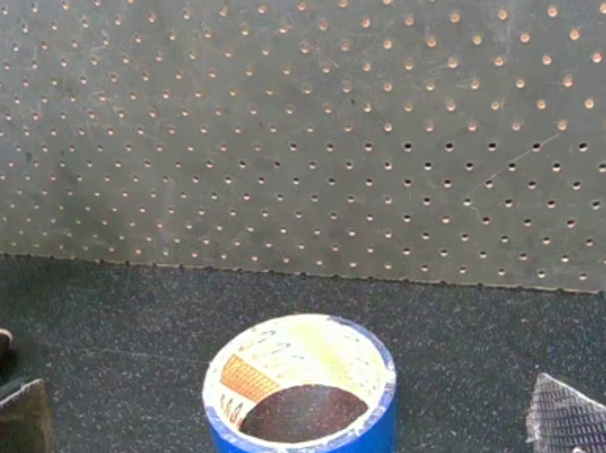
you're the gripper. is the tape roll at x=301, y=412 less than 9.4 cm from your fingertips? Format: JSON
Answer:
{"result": false}
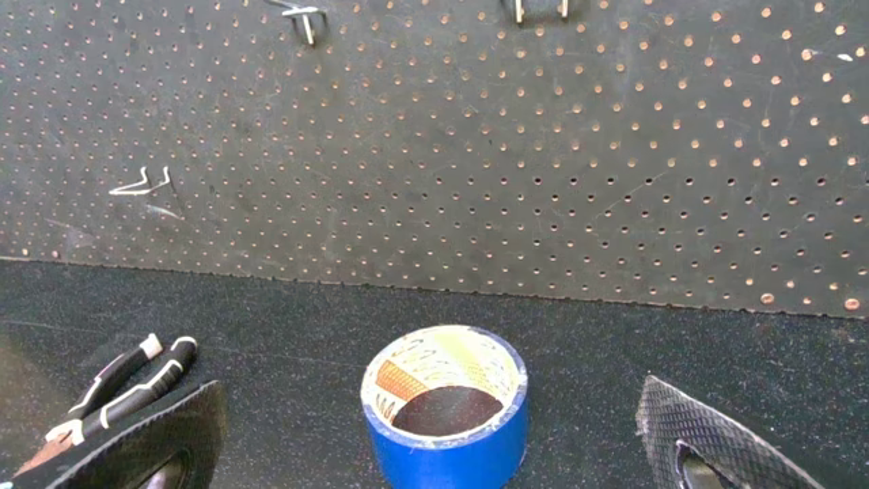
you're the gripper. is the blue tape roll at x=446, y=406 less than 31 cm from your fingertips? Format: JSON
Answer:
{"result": true}
